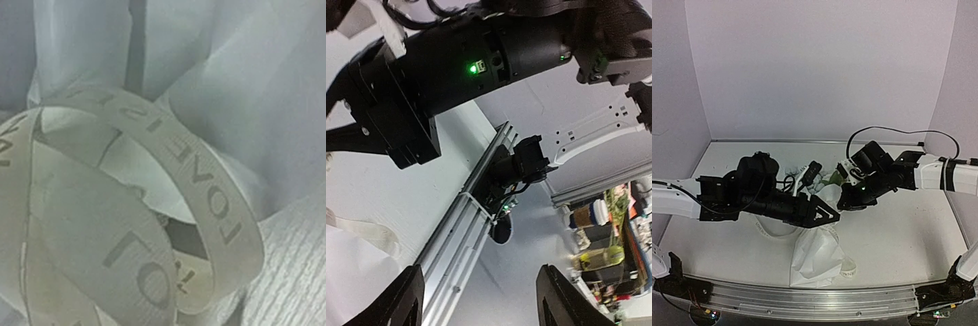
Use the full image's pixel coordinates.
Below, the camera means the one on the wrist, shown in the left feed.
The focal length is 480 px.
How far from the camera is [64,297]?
0.419 feet

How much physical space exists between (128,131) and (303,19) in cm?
6.2

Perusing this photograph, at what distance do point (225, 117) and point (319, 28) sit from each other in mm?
39

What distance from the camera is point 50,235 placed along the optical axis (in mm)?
128

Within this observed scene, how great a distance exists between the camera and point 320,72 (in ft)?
0.439

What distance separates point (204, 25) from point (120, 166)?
56mm

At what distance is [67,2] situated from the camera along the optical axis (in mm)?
143

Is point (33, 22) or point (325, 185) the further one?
point (33, 22)

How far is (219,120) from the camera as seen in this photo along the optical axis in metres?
0.143

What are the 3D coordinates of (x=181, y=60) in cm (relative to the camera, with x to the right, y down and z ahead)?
(0.7, -3.7, 16.9)

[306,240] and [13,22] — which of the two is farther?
[13,22]

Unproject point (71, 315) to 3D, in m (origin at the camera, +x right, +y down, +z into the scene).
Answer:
(-0.025, 0.042, 0.126)

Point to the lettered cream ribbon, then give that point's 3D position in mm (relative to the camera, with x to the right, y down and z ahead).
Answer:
(110, 204), at (-13, 11, 123)

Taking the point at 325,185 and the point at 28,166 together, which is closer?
the point at 28,166

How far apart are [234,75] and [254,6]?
2.1 centimetres

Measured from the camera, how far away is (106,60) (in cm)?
16.2

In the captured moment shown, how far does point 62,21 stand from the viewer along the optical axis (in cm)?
14.6

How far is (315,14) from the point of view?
0.410 ft
